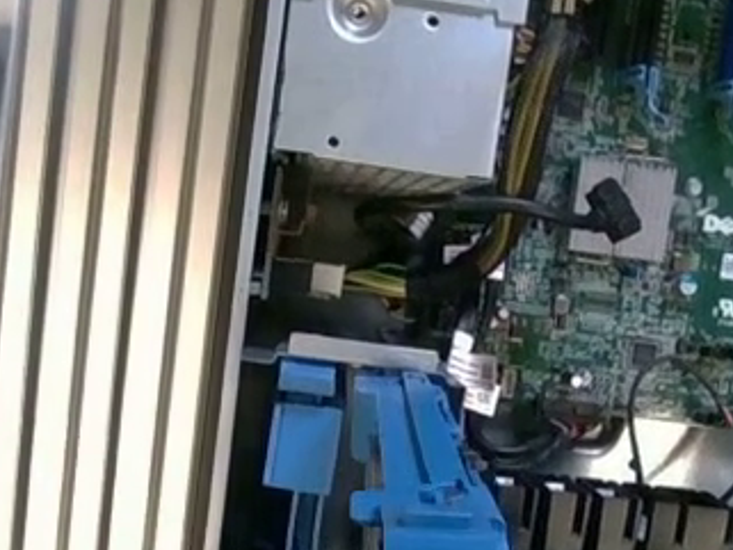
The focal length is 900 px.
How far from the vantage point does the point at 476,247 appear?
1.127 feet

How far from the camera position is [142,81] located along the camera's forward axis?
0.419m

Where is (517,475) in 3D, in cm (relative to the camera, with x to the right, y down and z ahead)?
(6.2, 8.3, 36.5)

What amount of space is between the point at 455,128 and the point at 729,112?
0.210 m

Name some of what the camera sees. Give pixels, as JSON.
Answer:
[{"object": "disk", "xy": [437, 505]}]

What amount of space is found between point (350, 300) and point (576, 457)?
0.461 feet

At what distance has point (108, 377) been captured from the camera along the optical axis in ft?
1.383

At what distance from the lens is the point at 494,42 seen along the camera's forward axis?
10.25 inches

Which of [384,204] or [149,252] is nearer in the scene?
[384,204]

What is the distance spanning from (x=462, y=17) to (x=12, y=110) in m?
0.245

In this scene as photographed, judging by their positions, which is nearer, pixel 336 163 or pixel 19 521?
pixel 336 163

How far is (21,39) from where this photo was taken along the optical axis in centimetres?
41.6

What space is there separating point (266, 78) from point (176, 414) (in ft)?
0.718

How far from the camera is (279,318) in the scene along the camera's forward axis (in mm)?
321

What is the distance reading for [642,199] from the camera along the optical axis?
407 mm

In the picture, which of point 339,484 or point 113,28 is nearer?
point 339,484

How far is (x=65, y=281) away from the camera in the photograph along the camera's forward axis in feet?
1.376

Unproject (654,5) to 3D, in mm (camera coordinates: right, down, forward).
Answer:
(128, -119, 409)
